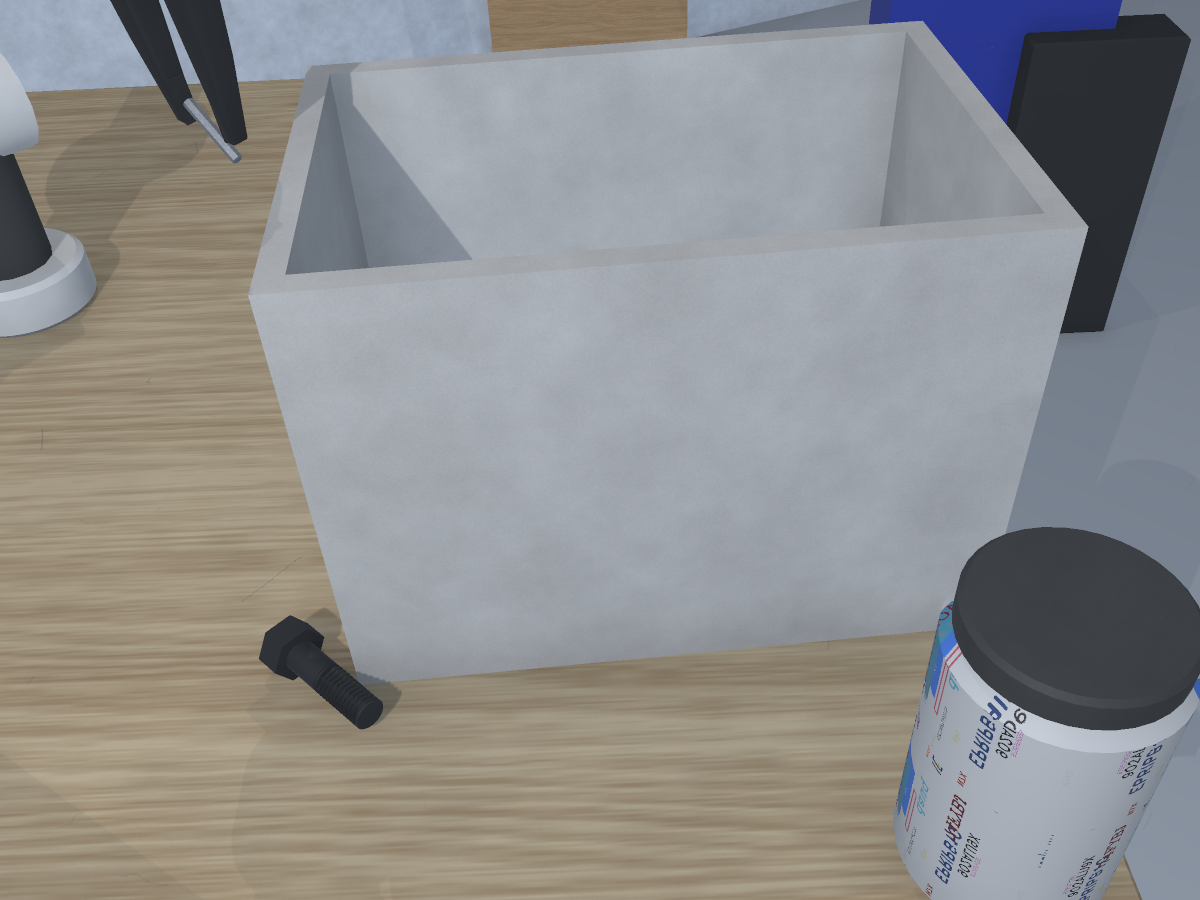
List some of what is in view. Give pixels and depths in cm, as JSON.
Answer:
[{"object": "jar", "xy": [1045, 717], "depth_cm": 35.7}]

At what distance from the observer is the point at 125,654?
566 millimetres

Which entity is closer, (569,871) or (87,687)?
(569,871)

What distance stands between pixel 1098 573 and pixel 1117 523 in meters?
1.49

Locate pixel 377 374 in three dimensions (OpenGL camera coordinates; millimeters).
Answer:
(-83, 28, -428)

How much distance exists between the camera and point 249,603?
0.59 metres

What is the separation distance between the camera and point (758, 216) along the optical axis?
0.61 m

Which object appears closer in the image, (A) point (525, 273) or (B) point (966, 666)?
(B) point (966, 666)

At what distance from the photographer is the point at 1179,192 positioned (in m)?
2.47

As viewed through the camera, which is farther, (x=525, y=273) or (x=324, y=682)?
(x=324, y=682)

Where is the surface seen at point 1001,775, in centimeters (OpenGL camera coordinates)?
(13.3, -10.8, -38.0)

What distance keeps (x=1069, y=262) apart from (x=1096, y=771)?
181 millimetres

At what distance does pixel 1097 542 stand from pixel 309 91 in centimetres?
38.7

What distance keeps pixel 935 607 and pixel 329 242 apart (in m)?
0.33

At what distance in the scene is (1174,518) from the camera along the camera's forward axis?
1.74 m

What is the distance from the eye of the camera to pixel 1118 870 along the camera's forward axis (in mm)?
461

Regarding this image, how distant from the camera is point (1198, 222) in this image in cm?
237.7

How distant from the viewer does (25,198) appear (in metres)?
0.76
